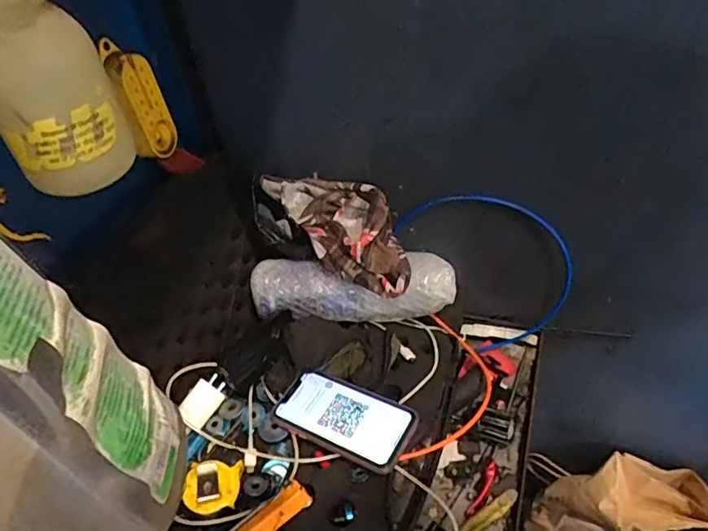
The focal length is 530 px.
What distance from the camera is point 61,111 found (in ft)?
0.568

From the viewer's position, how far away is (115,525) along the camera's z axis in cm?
16.8

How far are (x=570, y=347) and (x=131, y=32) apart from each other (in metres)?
0.642

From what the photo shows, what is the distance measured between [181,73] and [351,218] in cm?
24.0

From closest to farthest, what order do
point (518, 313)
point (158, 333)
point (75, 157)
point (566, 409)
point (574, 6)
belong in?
point (75, 157) → point (574, 6) → point (158, 333) → point (518, 313) → point (566, 409)

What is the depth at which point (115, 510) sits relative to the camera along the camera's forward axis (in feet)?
0.557

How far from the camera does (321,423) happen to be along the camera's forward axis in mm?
573

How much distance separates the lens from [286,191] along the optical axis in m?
0.594

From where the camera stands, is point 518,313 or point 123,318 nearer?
point 123,318

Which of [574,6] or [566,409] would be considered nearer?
[574,6]

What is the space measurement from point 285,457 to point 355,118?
1.239ft

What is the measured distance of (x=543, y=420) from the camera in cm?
85.1

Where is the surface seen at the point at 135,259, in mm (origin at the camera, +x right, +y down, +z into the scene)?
(-226, -6, 550)

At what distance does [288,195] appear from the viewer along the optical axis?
0.595 meters

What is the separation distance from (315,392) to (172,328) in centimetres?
17.8

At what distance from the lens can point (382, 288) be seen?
609 millimetres

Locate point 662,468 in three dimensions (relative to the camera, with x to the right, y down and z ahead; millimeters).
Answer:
(476, 314, 822)

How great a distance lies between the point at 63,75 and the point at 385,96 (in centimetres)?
42.1

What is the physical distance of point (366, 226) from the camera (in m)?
0.628

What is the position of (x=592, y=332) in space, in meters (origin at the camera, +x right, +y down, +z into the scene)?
(0.306, 0.086, 0.684)

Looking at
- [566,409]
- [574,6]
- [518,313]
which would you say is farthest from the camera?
[566,409]

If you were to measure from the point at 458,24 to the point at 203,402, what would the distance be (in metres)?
0.494
